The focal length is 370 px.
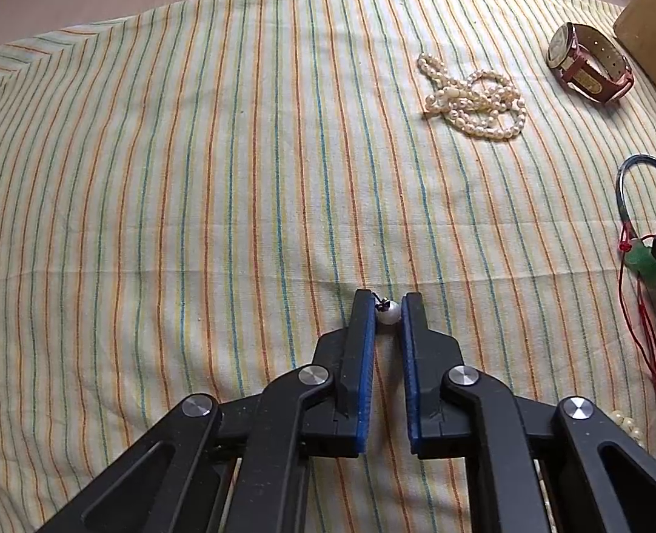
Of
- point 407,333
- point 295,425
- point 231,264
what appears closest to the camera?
point 295,425

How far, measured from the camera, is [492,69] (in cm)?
15.6

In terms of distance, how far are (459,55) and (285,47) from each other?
8.8 centimetres

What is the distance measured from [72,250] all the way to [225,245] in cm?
6.6

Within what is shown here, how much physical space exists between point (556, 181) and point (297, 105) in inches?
4.59

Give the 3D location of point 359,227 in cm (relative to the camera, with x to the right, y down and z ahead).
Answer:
(1.1, -1.4, 13.0)

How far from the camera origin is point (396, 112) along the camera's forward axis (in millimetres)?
145

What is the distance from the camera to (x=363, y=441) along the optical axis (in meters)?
0.073

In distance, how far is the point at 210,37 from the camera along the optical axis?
15.5cm

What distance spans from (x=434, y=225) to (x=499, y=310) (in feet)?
0.128

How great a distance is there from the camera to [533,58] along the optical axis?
163 millimetres

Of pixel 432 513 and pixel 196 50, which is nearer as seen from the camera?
pixel 432 513

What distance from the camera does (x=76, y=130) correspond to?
5.38 inches

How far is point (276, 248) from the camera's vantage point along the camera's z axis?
127 millimetres

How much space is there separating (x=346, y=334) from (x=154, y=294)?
69 millimetres

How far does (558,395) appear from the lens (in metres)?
0.113

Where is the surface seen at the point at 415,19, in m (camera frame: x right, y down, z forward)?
(0.044, -0.131, 0.164)

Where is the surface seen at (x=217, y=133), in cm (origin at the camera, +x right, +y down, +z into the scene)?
(-4.5, -5.1, 13.9)

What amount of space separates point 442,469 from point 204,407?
80mm

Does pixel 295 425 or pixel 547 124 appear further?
pixel 547 124

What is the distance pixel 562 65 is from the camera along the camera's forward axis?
5.97 inches

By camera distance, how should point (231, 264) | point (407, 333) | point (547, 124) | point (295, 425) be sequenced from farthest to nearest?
point (547, 124), point (231, 264), point (407, 333), point (295, 425)
